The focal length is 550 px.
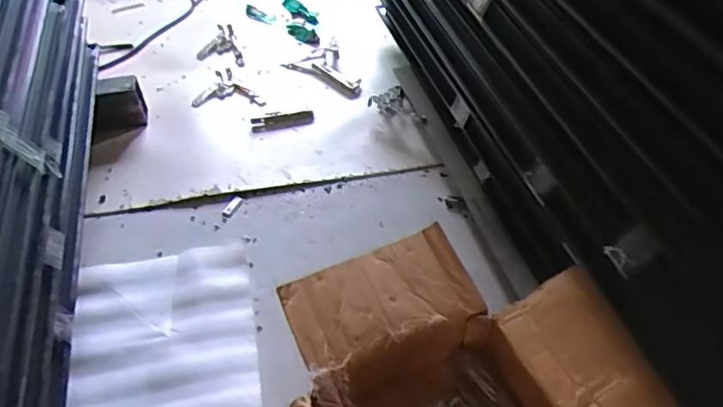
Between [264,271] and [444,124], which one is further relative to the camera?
[444,124]

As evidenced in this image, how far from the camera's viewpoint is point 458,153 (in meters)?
1.112

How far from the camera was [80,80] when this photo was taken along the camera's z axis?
107.7 cm

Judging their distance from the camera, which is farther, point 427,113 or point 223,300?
point 427,113

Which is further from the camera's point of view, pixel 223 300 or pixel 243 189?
pixel 243 189

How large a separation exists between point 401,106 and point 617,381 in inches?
29.60

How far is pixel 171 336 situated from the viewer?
3.011 feet

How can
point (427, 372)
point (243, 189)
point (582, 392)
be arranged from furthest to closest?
1. point (243, 189)
2. point (427, 372)
3. point (582, 392)

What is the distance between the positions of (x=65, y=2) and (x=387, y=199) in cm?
71.7

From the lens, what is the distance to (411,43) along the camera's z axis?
1190 mm

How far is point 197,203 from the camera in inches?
44.29

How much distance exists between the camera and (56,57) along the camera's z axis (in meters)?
0.935

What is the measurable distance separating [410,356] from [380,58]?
83.9 centimetres

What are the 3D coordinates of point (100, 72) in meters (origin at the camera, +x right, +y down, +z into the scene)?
(-0.574, -0.288, 1.221)

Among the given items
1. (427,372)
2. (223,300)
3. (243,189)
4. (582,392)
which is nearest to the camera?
(582,392)

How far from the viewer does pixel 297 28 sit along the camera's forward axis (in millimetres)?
1485

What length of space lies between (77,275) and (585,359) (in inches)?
30.58

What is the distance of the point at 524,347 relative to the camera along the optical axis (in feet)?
2.500

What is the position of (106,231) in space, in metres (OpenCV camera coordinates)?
(-0.483, 0.053, 1.052)

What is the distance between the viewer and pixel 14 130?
0.725 m

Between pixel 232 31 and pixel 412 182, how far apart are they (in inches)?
27.23

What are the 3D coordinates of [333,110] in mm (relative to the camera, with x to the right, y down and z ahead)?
(-65, -216, 1284)

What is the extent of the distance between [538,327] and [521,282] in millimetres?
197
